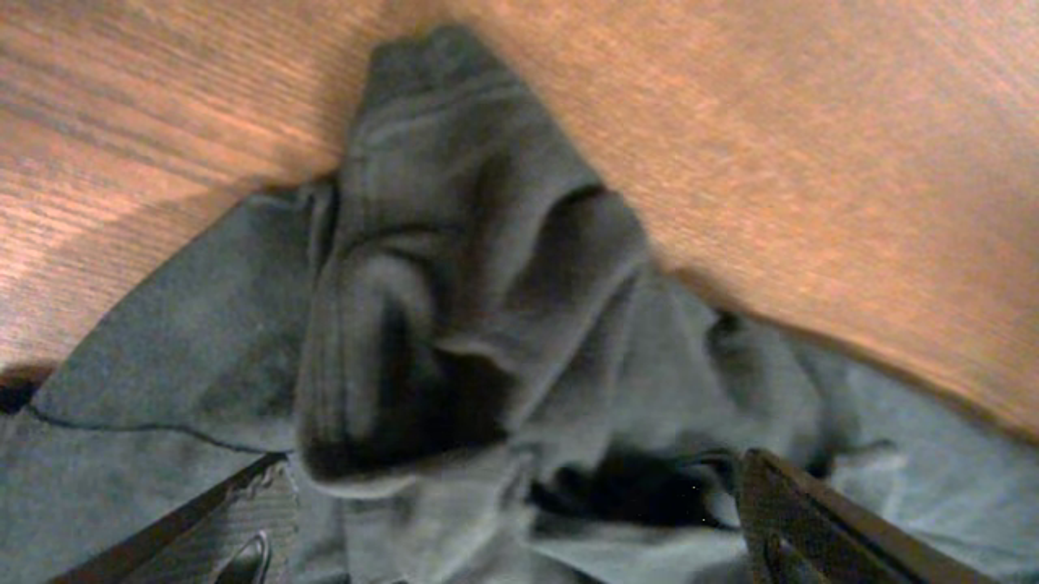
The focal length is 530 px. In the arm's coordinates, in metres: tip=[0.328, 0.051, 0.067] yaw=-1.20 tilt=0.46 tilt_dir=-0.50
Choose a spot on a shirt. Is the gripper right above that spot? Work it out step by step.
Shirt: at (471, 326)
Going straight down, the gripper lands at: (440, 374)
Error right in the picture ≈ 0.008 m
Error up in the picture ≈ 0.015 m
Picture right, in the arm's axes = (cos(yaw), sin(yaw)) = (cos(-1.20), sin(-1.20)) = (0.362, -0.932)
Picture up, in the arm's axes = (-sin(yaw), cos(yaw)) = (0.932, 0.362)
Move = error right * picture right + error up * picture up = 0.008 * (0.362, -0.932) + 0.015 * (0.932, 0.362) = (0.017, -0.002) m
New position = tip + move = (0.328, 0.051) + (0.017, -0.002) = (0.345, 0.049) m
Length of the move = sqrt(0.017^2 + (-0.002)^2) = 0.017 m
Lined up (within 0.02 m)? 0.017 < 0.02, so yes
